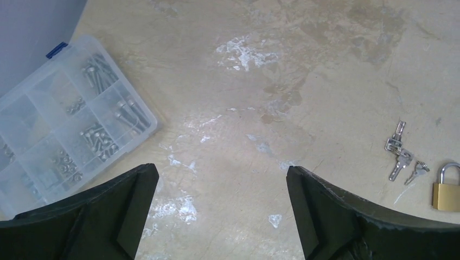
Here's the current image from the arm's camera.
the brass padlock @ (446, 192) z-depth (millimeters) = 273
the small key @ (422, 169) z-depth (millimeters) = 280
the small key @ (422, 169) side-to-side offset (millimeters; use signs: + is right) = 238
